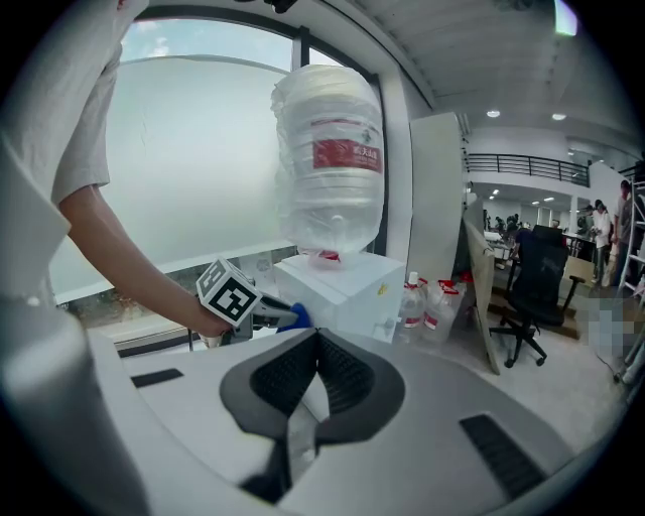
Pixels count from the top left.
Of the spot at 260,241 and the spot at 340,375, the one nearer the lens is the spot at 340,375.
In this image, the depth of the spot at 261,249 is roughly 85.5 cm.
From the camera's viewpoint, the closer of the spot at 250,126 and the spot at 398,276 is the spot at 398,276.
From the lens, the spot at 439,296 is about 91.3 cm away.
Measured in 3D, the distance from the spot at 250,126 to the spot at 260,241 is 65.9 cm.
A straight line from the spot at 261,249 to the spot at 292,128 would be 70.8 cm long.
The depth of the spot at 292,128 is 25.0 cm.
